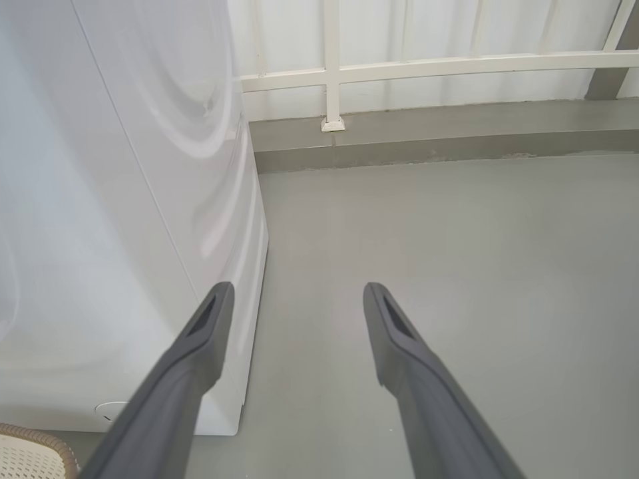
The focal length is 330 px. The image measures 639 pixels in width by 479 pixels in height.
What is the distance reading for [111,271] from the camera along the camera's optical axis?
0.689 feet

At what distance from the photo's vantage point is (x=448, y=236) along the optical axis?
770mm

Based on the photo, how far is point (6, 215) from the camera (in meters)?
0.178

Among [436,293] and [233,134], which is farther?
[436,293]

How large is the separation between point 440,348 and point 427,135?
2.294ft

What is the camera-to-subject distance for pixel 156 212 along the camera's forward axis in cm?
23.7

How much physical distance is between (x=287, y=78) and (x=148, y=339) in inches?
39.09

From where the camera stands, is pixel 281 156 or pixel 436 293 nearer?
pixel 436 293

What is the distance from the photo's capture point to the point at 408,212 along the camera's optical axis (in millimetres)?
856

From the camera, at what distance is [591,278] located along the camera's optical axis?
0.653 metres

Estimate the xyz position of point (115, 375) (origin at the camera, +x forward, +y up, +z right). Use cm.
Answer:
(30.1, -13.8, -20.8)

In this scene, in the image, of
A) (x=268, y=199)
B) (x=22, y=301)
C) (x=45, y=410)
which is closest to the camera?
(x=22, y=301)

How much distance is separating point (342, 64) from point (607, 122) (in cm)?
81.5

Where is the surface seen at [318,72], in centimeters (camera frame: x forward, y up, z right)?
(103.6, 50.7, -0.8)

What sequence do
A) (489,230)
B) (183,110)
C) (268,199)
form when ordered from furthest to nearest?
(268,199)
(489,230)
(183,110)

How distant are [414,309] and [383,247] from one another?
0.603ft

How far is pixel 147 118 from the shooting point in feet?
0.761

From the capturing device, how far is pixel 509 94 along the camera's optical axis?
3.992 feet

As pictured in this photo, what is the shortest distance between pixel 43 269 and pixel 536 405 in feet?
1.977

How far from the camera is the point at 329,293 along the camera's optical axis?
2.127ft

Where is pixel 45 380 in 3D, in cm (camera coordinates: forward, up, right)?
(30.7, -15.1, -29.5)

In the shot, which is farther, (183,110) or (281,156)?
(281,156)

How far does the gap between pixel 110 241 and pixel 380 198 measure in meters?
0.785
